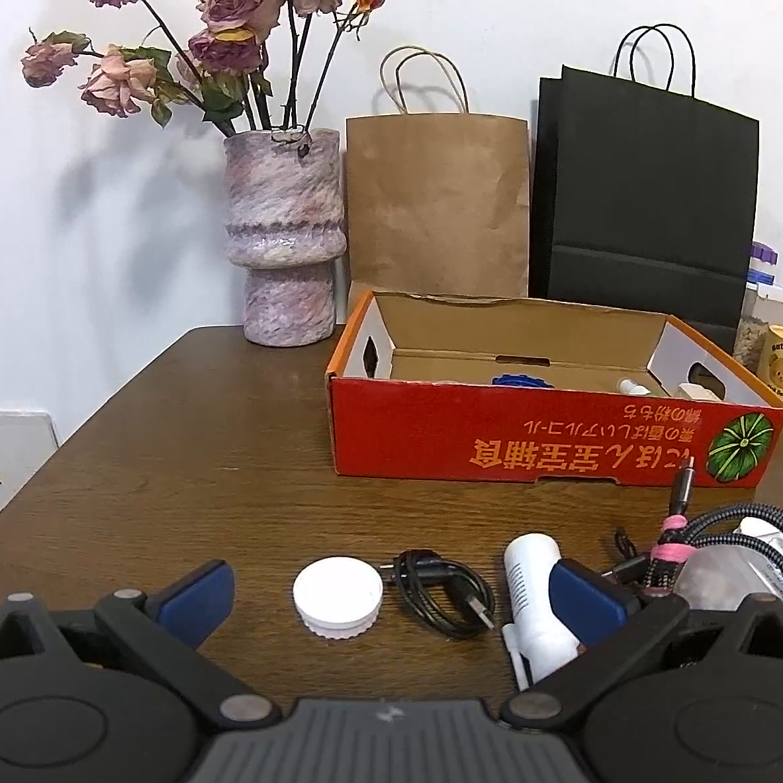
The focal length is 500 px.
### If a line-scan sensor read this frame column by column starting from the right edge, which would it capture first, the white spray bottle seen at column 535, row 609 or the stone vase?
the white spray bottle

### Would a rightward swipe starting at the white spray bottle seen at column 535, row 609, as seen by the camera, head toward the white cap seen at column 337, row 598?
no

